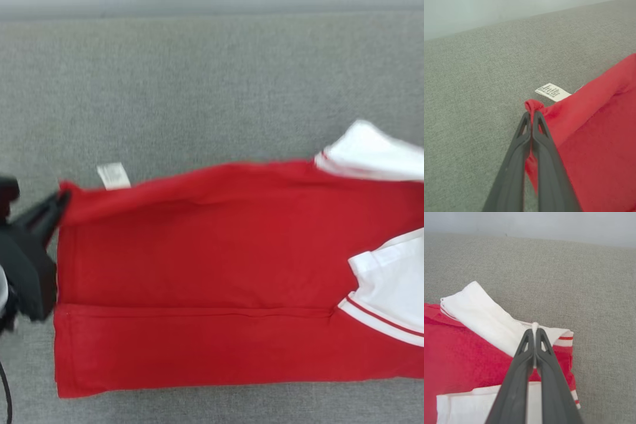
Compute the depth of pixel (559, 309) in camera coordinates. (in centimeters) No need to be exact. 21
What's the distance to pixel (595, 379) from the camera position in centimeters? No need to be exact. 16
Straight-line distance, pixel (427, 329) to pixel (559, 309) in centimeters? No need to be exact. 19
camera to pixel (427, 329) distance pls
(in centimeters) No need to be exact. 21
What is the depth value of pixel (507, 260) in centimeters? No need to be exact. 28
